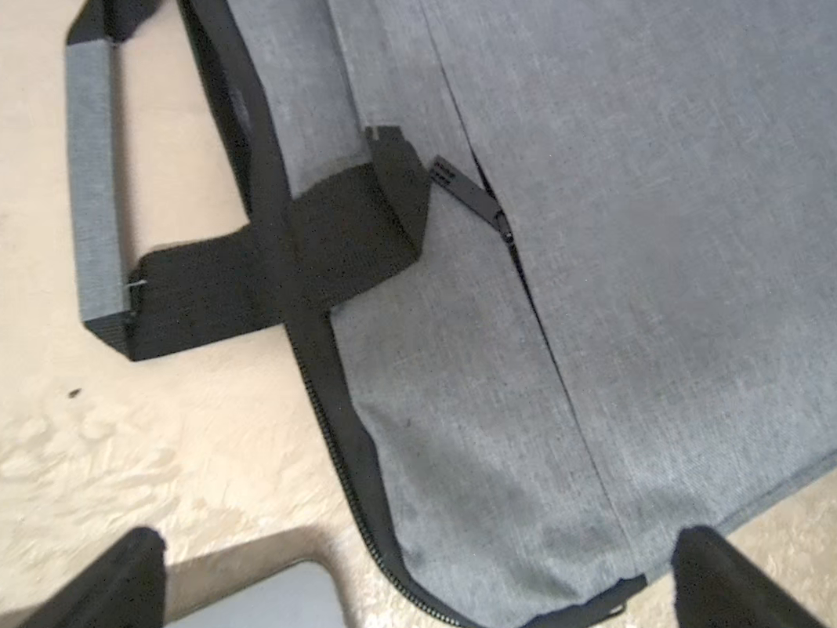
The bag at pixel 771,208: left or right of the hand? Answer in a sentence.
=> That's right.
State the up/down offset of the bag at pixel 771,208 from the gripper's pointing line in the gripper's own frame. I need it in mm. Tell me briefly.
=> 21mm up.
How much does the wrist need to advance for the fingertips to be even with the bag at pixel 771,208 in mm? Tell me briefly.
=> Approx. 116mm.
